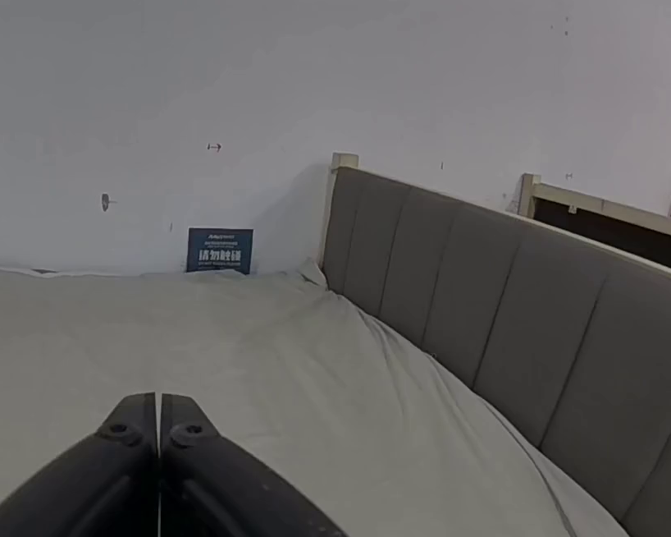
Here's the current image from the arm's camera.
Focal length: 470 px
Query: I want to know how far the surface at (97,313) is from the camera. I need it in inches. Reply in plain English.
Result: In camera coordinates, the surface at (97,313) has a depth of 32.4 in.
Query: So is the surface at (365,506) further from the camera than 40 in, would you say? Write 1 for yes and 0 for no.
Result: 0
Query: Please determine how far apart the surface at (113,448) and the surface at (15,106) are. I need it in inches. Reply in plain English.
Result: The distance of the surface at (113,448) from the surface at (15,106) is about 43.9 in.
